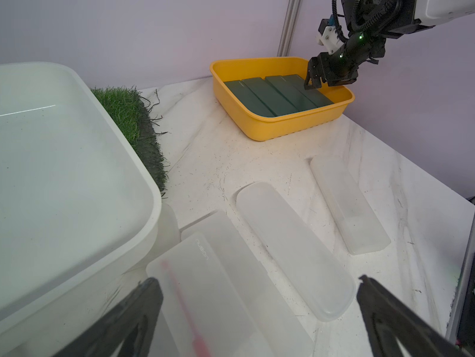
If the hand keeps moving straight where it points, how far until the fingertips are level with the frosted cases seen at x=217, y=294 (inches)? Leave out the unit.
3.0
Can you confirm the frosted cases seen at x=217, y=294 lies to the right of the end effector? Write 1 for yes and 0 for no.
0
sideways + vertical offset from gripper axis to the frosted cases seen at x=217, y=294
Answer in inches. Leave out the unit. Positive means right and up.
[-2.0, -4.6]
